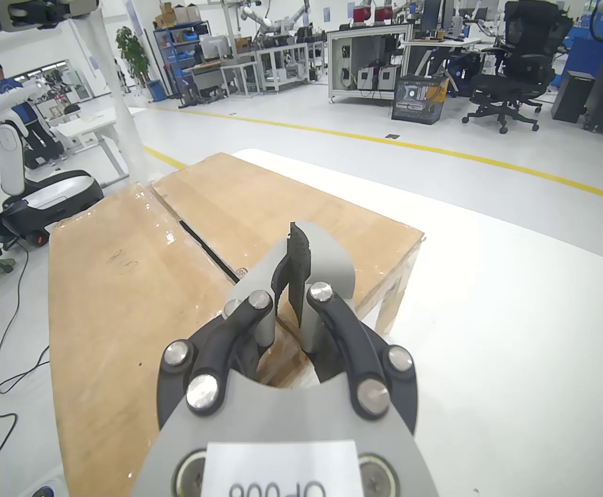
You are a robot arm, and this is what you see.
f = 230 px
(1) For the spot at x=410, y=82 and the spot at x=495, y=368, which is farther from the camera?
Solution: The spot at x=410, y=82
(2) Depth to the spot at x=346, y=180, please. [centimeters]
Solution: 54.8 cm
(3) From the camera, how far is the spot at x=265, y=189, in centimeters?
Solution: 25.5 cm
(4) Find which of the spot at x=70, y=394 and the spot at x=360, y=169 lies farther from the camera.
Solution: The spot at x=360, y=169
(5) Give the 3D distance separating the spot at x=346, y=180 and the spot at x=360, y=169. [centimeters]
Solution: 143.0 cm
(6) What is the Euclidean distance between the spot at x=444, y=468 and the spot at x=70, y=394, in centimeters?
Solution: 29.3 cm
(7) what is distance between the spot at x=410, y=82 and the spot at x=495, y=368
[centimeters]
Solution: 301.5 cm
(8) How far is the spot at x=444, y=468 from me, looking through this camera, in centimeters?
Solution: 18.2 cm
